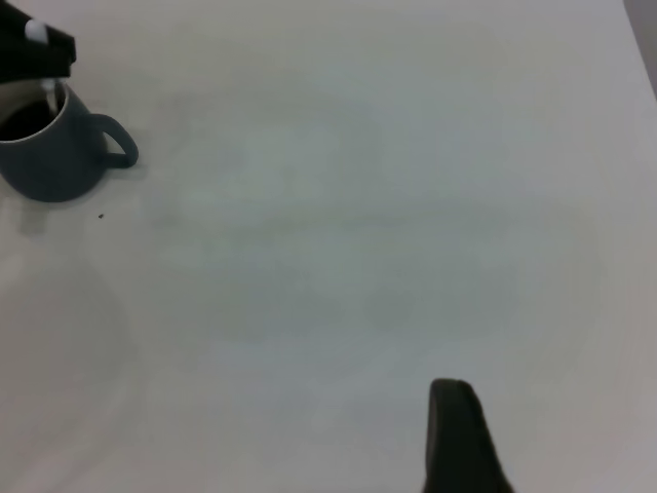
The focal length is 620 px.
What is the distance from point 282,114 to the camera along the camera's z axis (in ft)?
1.90

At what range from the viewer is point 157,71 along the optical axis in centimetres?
61.5

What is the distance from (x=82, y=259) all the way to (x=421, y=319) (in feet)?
0.93

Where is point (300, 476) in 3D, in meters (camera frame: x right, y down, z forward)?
(-0.015, 0.152, 0.424)

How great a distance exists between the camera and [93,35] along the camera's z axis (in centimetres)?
63.9

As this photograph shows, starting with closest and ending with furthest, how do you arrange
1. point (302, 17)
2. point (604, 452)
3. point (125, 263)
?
1. point (604, 452)
2. point (125, 263)
3. point (302, 17)

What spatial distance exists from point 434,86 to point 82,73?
13.39 inches

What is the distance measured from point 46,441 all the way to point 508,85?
0.49m

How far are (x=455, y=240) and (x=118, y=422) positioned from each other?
293 millimetres

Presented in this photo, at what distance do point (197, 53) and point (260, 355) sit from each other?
32.2 centimetres

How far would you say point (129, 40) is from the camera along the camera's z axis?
636 millimetres

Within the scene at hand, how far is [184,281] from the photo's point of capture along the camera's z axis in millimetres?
510

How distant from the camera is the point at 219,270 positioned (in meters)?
0.51

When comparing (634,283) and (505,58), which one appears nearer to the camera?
(634,283)

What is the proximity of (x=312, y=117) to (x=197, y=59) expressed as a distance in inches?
5.53

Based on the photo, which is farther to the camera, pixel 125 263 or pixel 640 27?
pixel 640 27

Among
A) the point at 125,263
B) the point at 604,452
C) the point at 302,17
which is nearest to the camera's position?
the point at 604,452

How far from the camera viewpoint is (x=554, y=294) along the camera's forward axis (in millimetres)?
481

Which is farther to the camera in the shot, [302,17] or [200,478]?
[302,17]

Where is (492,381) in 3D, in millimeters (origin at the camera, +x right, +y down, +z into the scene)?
(121, 93, 449)

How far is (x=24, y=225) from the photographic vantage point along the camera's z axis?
534 mm

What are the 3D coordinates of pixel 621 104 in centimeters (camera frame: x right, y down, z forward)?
(27.1, -13.4, 57.2)

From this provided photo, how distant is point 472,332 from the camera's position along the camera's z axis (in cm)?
46.9
